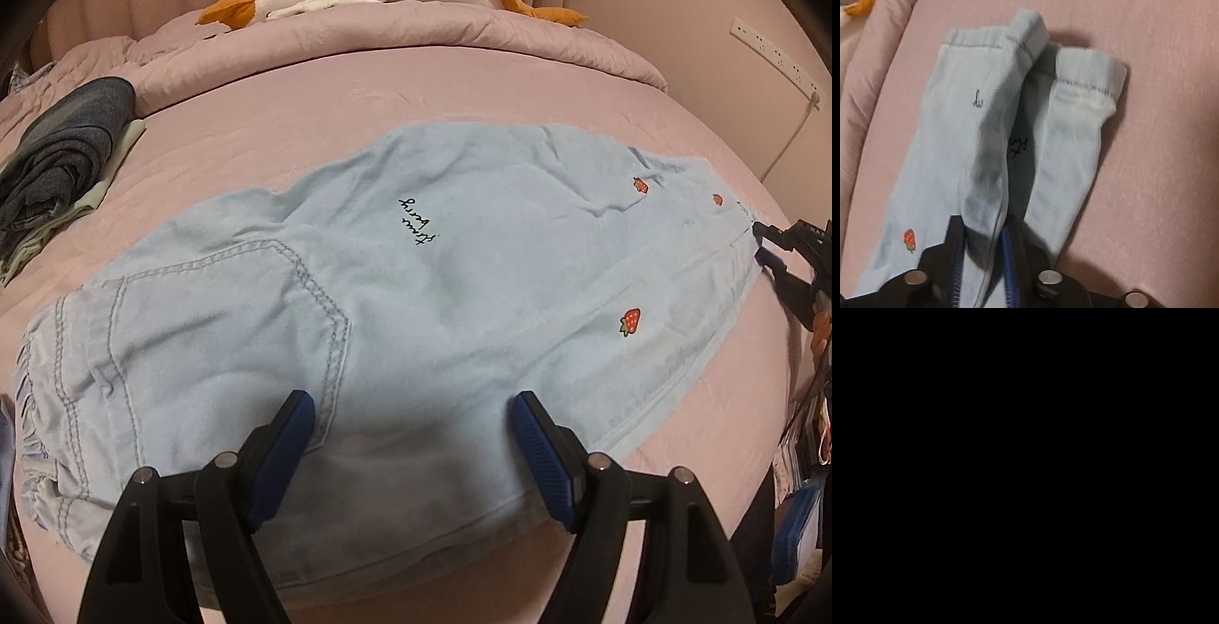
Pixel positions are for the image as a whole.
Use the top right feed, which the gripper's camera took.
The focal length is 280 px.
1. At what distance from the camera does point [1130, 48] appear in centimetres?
Around 9.0 cm.
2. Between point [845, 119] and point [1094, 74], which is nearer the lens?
Point [1094, 74] is the nearer one.
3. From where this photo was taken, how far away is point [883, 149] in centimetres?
36.9 cm, roughly.
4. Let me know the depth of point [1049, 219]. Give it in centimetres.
It's about 10.2 cm away.
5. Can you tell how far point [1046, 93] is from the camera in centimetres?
Depth: 11.3 cm.
